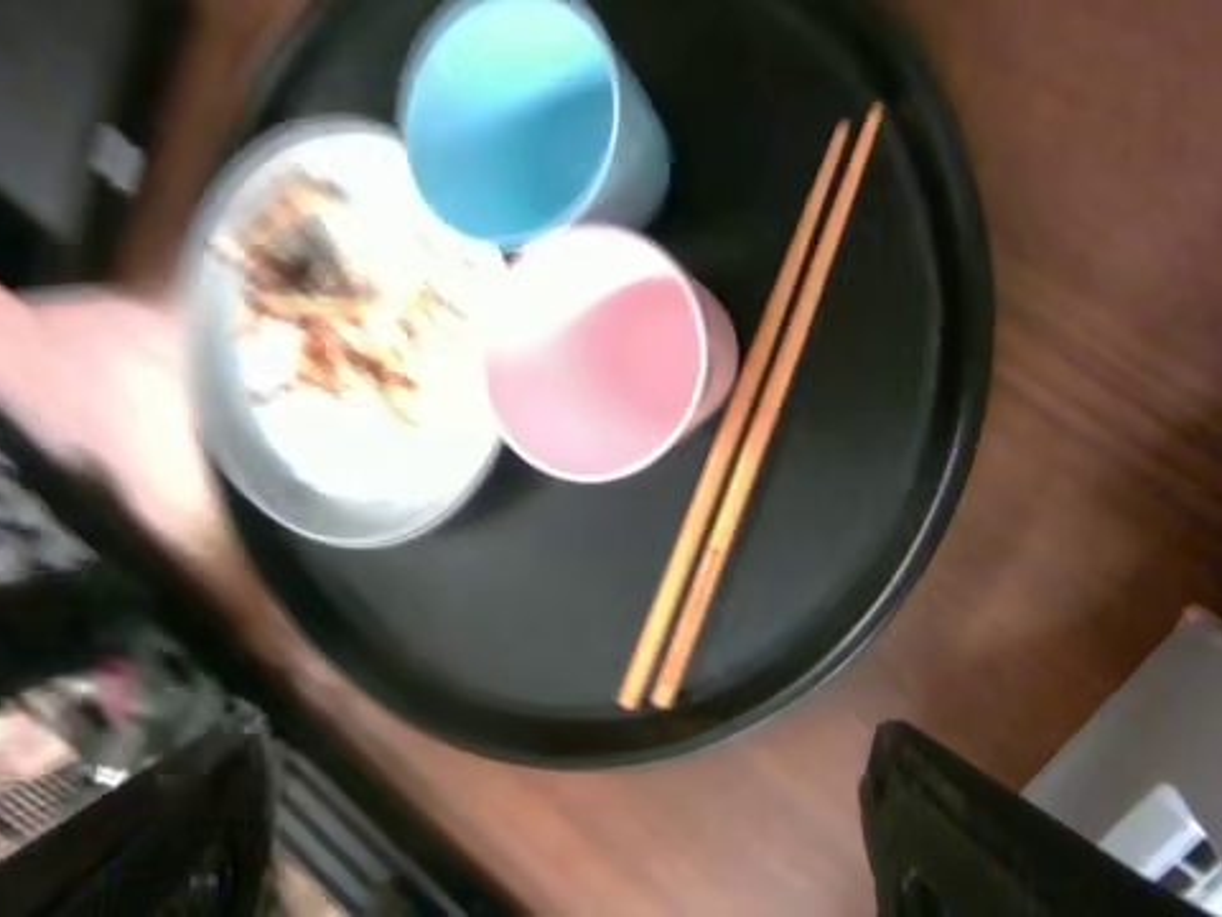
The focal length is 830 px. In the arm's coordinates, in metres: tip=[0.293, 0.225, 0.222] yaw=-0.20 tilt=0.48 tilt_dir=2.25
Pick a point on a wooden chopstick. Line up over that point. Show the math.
Wooden chopstick: at (742, 482)
Where the gripper would land: (799, 472)
Gap right in the picture ~ -0.022 m
Gap up in the picture ~ -0.006 m
Picture right, in the arm's axes = (cos(yaw), sin(yaw)) = (cos(-0.20), sin(-0.20)) = (0.980, -0.199)
Picture up, in the arm's axes = (-sin(yaw), cos(yaw)) = (0.199, 0.980)
Move = gap right * picture right + gap up * picture up = -0.022 * (0.980, -0.199) + (-0.006) * (0.199, 0.980) = (-0.023, -0.002) m
New position = tip + move = (0.293, 0.225) + (-0.023, -0.002) = (0.270, 0.223) m
Distance to move = sqrt((-0.023)**2 + (-0.002)**2) = 0.023 m
Already lined up (within 0.02 m)? 0.023 >= 0.02, so no
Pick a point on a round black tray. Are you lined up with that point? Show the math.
Round black tray: at (477, 622)
Where the gripper would land: (799, 472)
Gap right in the picture ~ -0.143 m
Gap up in the picture ~ -0.080 m
Picture right, in the arm's axes = (cos(yaw), sin(yaw)) = (cos(-0.20), sin(-0.20)) = (0.980, -0.199)
Picture up, in the arm's axes = (-sin(yaw), cos(yaw)) = (0.199, 0.980)
Move = gap right * picture right + gap up * picture up = -0.143 * (0.980, -0.199) + (-0.080) * (0.199, 0.980) = (-0.156, -0.050) m
New position = tip + move = (0.293, 0.225) + (-0.156, -0.050) = (0.137, 0.175) m
Distance to move = sqrt((-0.156)**2 + (-0.050)**2) = 0.164 m
Lined up (within 0.02 m)? 0.164 >= 0.02, so no
